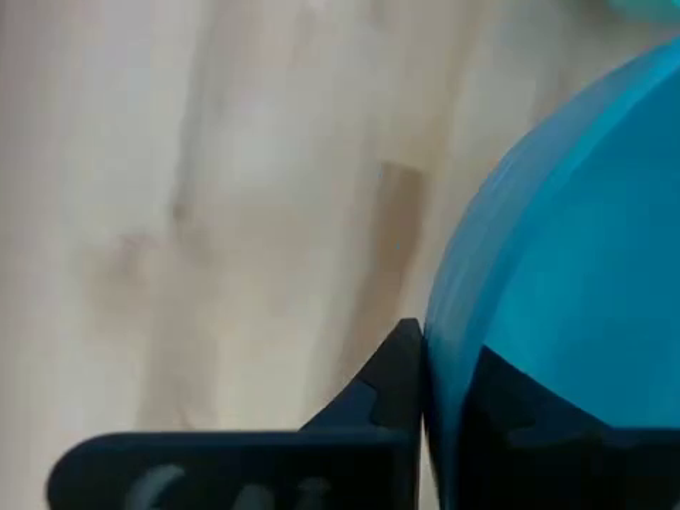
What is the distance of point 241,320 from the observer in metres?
0.260

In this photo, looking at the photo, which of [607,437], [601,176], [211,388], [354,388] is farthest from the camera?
[211,388]

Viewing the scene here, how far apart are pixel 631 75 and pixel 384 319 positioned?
20.1 centimetres

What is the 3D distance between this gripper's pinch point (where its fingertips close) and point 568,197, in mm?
53

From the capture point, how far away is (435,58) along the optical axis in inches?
9.28

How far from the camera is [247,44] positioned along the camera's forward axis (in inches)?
9.03

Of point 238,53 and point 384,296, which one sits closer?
point 238,53

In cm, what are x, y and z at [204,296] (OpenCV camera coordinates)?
(-7.3, 2.3, 25.6)

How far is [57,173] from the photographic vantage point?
0.238 m

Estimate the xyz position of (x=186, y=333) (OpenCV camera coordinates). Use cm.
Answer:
(-8.4, 4.3, 26.0)

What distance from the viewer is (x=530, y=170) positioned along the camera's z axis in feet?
0.272

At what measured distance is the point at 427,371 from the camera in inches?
3.31

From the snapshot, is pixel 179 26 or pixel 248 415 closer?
pixel 179 26

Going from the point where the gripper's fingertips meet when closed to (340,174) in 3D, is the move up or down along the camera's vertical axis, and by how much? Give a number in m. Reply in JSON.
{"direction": "up", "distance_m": 0.063}

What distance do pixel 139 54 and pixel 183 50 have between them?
2.0cm

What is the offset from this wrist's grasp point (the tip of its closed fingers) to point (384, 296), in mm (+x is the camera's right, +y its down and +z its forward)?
(6, 4, 155)

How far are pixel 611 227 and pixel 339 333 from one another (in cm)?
17.3

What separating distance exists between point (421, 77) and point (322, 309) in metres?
0.137

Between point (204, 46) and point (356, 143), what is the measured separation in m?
0.087

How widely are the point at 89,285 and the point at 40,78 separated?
0.335 ft

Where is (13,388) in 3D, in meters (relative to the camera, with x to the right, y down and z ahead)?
(-0.175, 0.072, 0.261)

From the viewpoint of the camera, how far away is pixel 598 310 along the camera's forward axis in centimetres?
12.5

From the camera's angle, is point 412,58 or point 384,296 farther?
point 384,296

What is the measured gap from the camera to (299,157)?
9.57 inches

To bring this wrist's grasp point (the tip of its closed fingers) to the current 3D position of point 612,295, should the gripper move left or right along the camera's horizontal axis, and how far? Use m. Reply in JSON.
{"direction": "right", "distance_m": 0.058}

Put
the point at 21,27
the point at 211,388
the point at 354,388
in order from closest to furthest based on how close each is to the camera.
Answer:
the point at 354,388 → the point at 21,27 → the point at 211,388

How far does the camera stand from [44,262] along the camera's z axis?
24.7 centimetres
